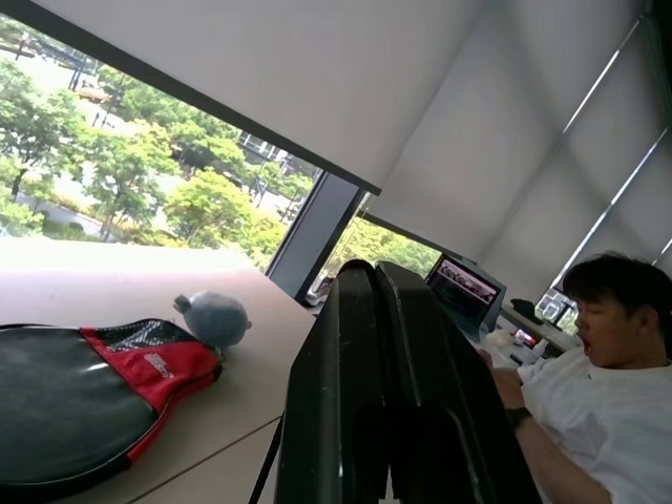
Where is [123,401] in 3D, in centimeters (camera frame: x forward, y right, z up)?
(33.4, -17.1, -12.0)

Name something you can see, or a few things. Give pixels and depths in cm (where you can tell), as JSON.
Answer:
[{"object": "screen", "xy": [466, 286]}, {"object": "person", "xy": [600, 368], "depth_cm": 84.4}]

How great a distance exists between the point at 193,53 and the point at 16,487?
58.3cm

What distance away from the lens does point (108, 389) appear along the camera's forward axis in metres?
0.34

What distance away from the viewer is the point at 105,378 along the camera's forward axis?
13.72 inches

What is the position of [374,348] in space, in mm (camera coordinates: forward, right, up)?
(66, 6, -15)

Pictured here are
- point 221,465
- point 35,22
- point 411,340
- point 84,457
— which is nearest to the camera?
point 411,340

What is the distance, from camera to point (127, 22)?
0.55m

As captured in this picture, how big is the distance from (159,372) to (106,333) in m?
0.07

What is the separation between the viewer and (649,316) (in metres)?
0.81

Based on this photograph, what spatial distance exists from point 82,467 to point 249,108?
655mm

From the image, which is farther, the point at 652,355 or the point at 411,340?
the point at 652,355

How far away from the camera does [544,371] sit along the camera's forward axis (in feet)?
3.01

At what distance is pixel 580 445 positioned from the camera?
76.3 centimetres

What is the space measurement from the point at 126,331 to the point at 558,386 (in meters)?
0.83

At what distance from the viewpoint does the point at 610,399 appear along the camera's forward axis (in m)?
0.78

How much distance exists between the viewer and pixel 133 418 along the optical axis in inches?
12.74

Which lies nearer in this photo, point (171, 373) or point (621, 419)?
point (171, 373)
